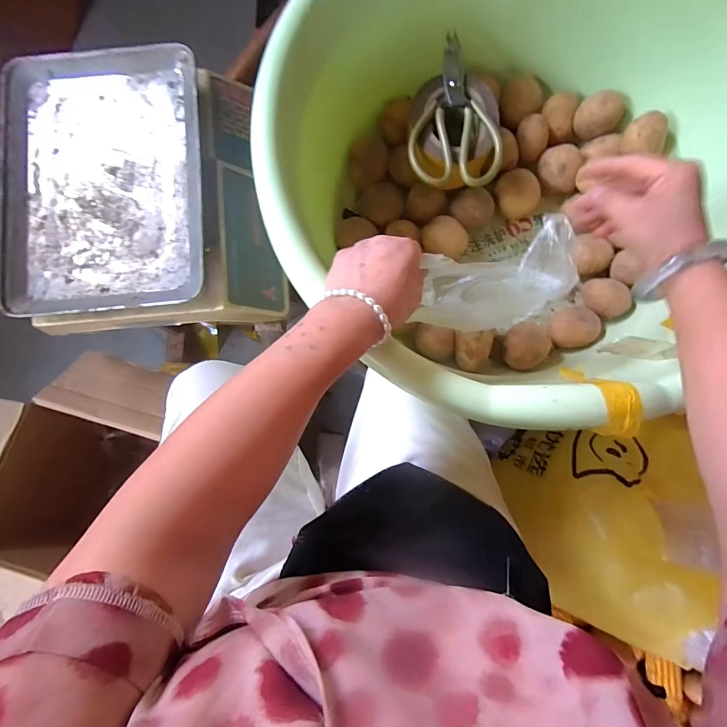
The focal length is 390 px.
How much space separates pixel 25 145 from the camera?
0.482m

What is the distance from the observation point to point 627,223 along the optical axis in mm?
312

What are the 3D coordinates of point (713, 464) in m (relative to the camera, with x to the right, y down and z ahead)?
(0.249, 0.072, 0.275)

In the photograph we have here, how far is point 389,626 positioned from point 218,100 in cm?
62.0

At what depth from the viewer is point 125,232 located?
48.2 centimetres

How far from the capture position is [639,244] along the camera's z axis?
0.310m

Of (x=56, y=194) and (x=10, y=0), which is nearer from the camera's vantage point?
(x=56, y=194)

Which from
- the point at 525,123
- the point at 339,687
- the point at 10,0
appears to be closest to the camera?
the point at 339,687

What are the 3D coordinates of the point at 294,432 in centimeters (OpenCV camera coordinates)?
(-4.9, 4.9, 28.0)

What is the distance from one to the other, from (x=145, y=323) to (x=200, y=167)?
0.211 meters

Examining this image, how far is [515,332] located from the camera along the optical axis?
50.9 centimetres

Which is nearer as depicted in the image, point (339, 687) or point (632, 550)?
point (339, 687)

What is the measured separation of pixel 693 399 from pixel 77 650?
0.405 m

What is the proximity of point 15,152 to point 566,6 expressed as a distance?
0.716m

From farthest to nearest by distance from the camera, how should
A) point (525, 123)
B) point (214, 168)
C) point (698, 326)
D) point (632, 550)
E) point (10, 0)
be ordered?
point (10, 0) → point (525, 123) → point (214, 168) → point (632, 550) → point (698, 326)

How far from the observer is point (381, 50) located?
503 millimetres

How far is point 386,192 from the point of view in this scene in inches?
22.14

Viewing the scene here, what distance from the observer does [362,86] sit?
512 mm

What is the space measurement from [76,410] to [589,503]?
0.742 m

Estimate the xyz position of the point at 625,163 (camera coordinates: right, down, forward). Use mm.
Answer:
(220, -168, 325)

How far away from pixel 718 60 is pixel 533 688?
0.669m

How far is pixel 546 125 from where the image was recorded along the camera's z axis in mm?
549

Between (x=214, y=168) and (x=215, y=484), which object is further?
(x=214, y=168)
